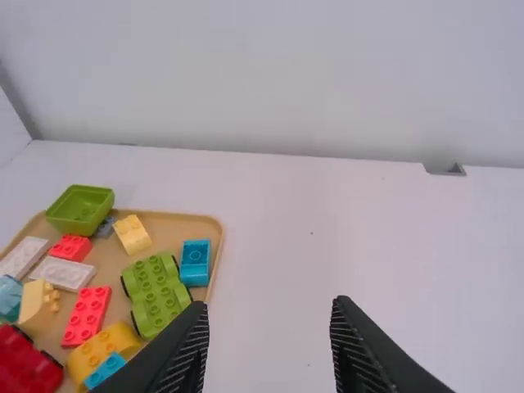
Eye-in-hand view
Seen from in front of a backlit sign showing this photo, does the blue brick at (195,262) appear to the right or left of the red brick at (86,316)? right
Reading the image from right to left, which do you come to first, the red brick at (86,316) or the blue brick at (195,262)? the blue brick
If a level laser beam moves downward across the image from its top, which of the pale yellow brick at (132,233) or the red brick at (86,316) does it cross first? the pale yellow brick
